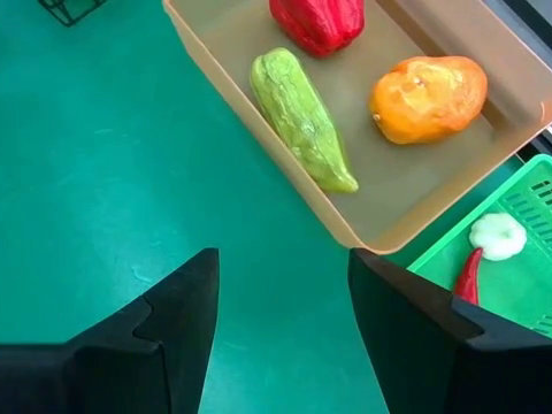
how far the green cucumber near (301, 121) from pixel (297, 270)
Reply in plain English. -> As the crow flies, the green cucumber near (301, 121) to pixel (297, 270) is 4.4 inches.
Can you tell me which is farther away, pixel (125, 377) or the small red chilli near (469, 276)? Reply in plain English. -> Ranking pixel (125, 377) and the small red chilli near (469, 276) by depth, the farther comes out as the small red chilli near (469, 276).
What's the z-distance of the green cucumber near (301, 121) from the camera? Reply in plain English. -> The camera's distance to the green cucumber near (301, 121) comes out to 10.5 inches.
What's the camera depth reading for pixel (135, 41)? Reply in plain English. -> In camera coordinates, pixel (135, 41) has a depth of 12.7 inches.
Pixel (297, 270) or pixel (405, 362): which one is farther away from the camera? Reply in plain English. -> Between pixel (297, 270) and pixel (405, 362), the object deeper in the scene is pixel (297, 270).
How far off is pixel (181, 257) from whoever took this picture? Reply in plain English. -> Relative to the camera, pixel (181, 257) sits at a depth of 11.3 inches.
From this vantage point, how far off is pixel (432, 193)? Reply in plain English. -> Seen from the camera, pixel (432, 193) lies at a depth of 12.1 inches.
